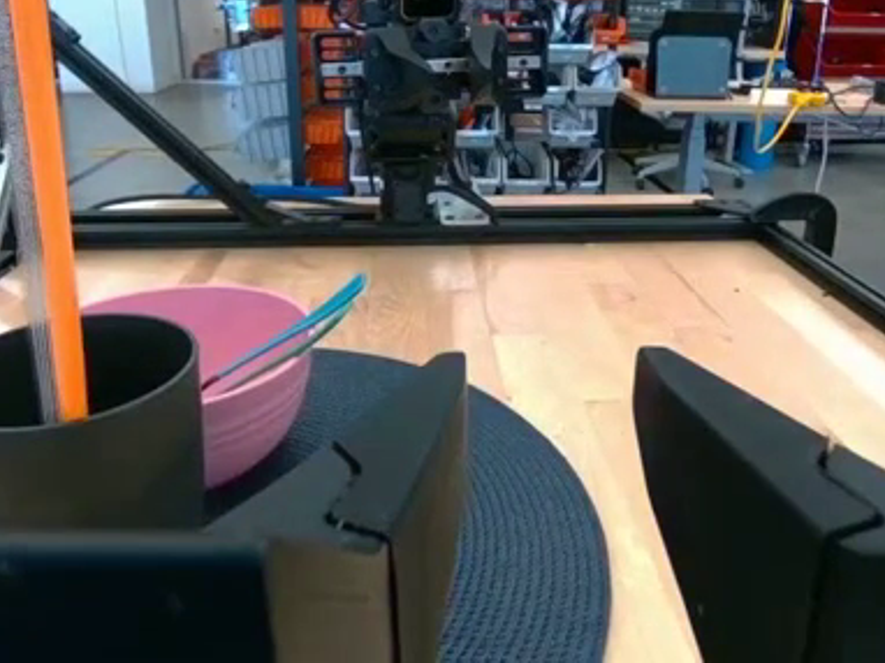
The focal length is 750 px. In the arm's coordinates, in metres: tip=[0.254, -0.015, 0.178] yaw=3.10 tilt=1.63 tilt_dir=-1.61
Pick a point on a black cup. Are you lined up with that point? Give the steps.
Black cup: at (98, 474)
Where the gripper would land, going straight down: below the image
Gap right in the image ≈ -0.117 m
Gap up in the image ≈ 0.082 m
Image right, in the arm's axes = (cos(yaw), sin(yaw)) = (cos(3.10), sin(3.10)) = (-0.999, 0.042)
Image up, in the arm's axes = (-sin(yaw), cos(yaw)) = (-0.042, -0.999)
Move = gap right * image right + gap up * image up = -0.117 * (-0.999, 0.042) + 0.082 * (-0.042, -0.999) = (0.113, -0.087) m
Target = tip + move = (0.254, -0.015) + (0.113, -0.087) = (0.367, -0.102) m
Length of the move = sqrt(0.113^2 + (-0.087)^2) = 0.143 m
Lined up (within 0.02 m)? 0.143 >= 0.02, so no
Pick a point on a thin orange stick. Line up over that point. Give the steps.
Thin orange stick: at (33, 45)
Where the gripper would land, going straight down: below the image
Gap right in the image ≈ -0.103 m
Gap up in the image ≈ 0.061 m
Image right, in the arm's axes = (cos(yaw), sin(yaw)) = (cos(3.10), sin(3.10)) = (-0.999, 0.042)
Image up, in the arm's axes = (-sin(yaw), cos(yaw)) = (-0.042, -0.999)
Move = gap right * image right + gap up * image up = -0.103 * (-0.999, 0.042) + 0.061 * (-0.042, -0.999) = (0.100, -0.065) m
Target = tip + move = (0.254, -0.015) + (0.100, -0.065) = (0.354, -0.080) m
Length of the move = sqrt(0.100^2 + (-0.065)^2) = 0.119 m
Lined up before the move (within 0.02 m)? 0.119 >= 0.02, so no
